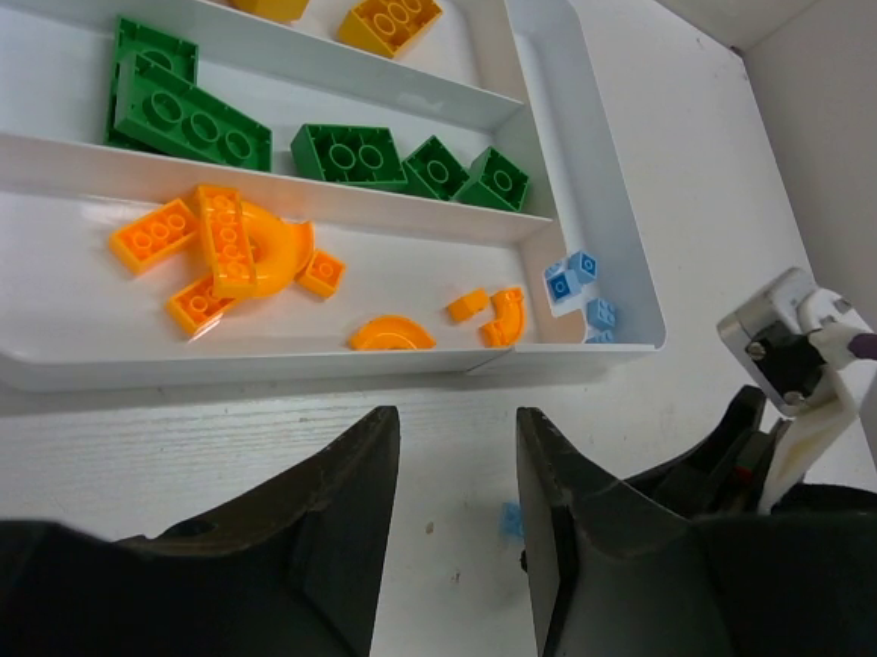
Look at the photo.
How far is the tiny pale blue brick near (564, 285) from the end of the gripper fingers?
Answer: 23.6 centimeters.
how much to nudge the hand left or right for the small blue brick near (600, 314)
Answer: Right 8.0 centimeters.
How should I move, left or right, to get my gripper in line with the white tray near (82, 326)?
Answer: Left.
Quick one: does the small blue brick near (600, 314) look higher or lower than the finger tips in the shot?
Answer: Higher.
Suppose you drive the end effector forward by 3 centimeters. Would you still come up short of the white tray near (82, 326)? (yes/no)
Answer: Yes.
